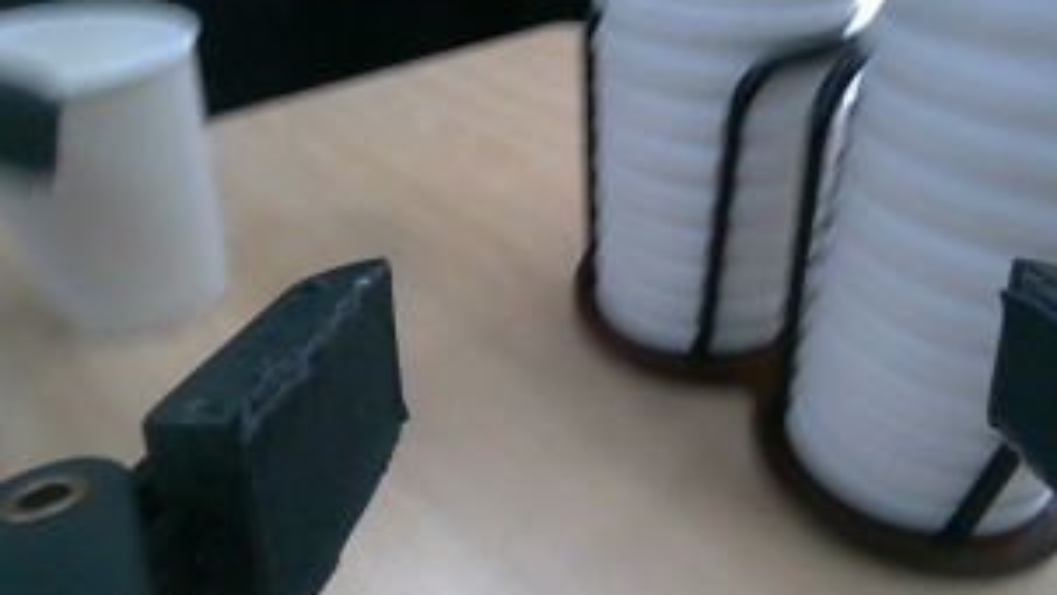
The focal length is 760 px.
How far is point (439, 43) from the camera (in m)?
1.37
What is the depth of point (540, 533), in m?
0.23
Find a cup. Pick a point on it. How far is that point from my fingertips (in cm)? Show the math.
Where the fingertips would meet: at (687, 313), depth ≈ 11.2 cm
Cup: at (113, 225), depth ≈ 26.8 cm
Ahead = object depth − fingertip depth = 26.8 − 11.2 = 15.6 cm
Right of the fingertips ≈ -19.1 cm
Down from the fingertips ≈ -2.0 cm
Total distance = √(ahead² + right² + down²) = √(15.6² + (-19.1)² + (-2.0)²) = 24.7 cm
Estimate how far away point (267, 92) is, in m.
1.20
